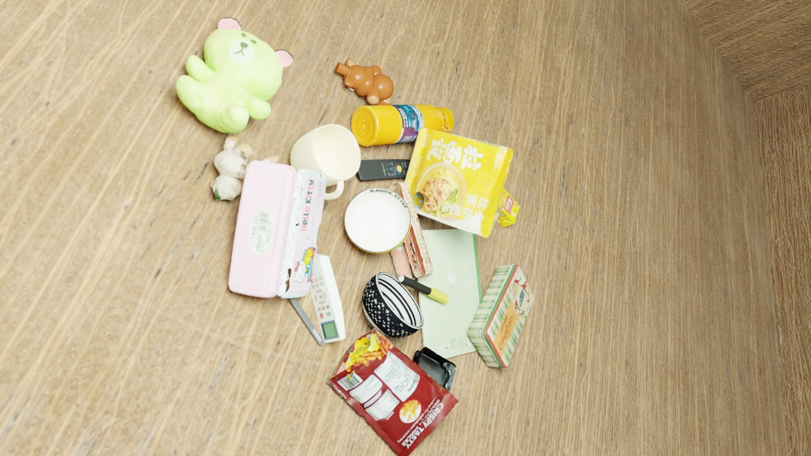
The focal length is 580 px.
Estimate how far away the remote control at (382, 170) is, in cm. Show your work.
Edges: (358, 170), (407, 169)
True size across the view ≈ 9.6 cm
Size in pixels = sqrt((407 - 358)^2 + (170 - 169)^2) = 49 px
Depth = focal length * true size / size in pixels = 580 * 9.6 / 49 = 113.6 cm
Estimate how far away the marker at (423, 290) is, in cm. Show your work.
Edges: (398, 277), (448, 301)
True size across the view ≈ 10.3 cm
Size in pixels = sqrt((448 - 398)^2 + (301 - 277)^2) = 55 px
Depth = focal length * true size / size in pixels = 580 * 10.3 / 55 = 108.6 cm
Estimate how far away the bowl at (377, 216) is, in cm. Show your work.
Edges: (376, 187), (376, 254)
True size across the view ≈ 11.9 cm
Size in pixels = 254 - 187 = 67 px
Depth = focal length * true size / size in pixels = 580 * 11.9 / 67 = 103.0 cm
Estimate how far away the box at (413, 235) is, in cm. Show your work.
Edges: (390, 185), (417, 278)
True size across the view ≈ 18.1 cm
Size in pixels = sqrt((417 - 390)^2 + (278 - 185)^2) = 97 px
Depth = focal length * true size / size in pixels = 580 * 18.1 / 97 = 108.2 cm
